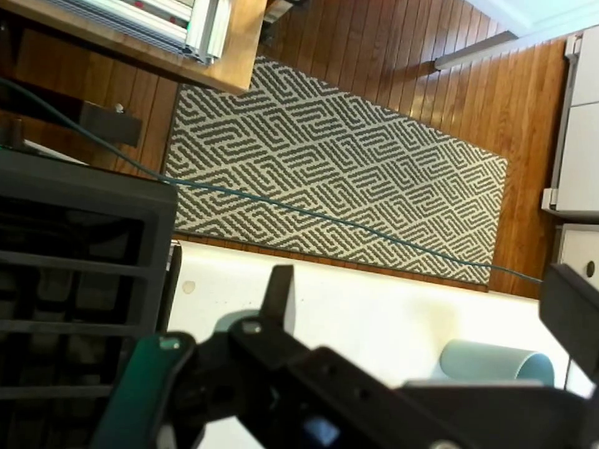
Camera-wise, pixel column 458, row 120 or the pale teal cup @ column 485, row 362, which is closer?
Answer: The pale teal cup @ column 485, row 362.
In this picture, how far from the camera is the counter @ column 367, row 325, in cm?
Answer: 55.8 cm.
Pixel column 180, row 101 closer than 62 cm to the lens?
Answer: No.
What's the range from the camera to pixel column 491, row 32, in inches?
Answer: 85.0 in.
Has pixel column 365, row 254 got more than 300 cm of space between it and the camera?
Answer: No.
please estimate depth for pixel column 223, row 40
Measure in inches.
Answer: 19.3 in.
